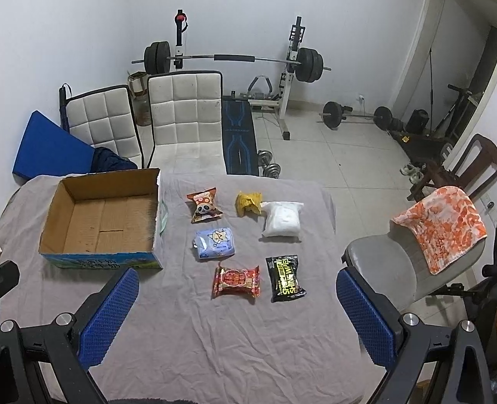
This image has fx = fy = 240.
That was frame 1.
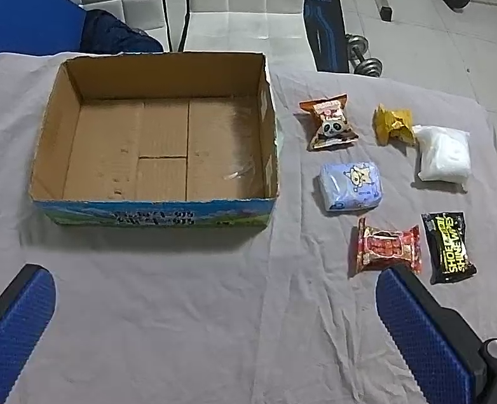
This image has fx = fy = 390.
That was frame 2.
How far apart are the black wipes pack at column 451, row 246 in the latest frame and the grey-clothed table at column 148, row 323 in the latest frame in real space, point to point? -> 442 mm
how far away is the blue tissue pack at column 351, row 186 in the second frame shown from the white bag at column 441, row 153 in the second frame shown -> 168 mm
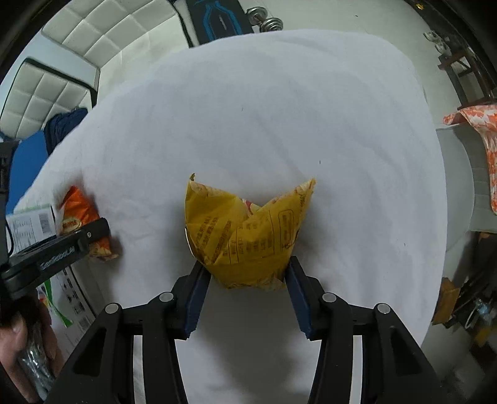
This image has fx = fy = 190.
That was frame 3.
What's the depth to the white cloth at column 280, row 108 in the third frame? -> 117 mm
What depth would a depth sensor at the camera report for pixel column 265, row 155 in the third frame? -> 123 mm
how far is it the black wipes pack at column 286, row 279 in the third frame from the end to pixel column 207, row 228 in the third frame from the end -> 244 mm
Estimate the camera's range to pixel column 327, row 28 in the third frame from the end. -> 1694 mm
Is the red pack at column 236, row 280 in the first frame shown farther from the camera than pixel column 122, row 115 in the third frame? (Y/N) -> Y
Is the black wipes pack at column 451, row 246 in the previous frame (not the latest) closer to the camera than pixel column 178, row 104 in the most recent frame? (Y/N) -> N
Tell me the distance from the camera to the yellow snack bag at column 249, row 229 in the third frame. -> 82 mm
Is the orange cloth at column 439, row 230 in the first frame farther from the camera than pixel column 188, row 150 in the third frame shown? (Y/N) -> Y
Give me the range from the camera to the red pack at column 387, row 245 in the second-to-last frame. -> 519 mm
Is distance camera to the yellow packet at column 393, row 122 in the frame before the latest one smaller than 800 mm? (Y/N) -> Y
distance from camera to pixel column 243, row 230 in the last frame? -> 83 mm
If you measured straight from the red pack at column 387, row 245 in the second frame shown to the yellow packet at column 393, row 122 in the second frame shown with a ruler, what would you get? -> 212 mm
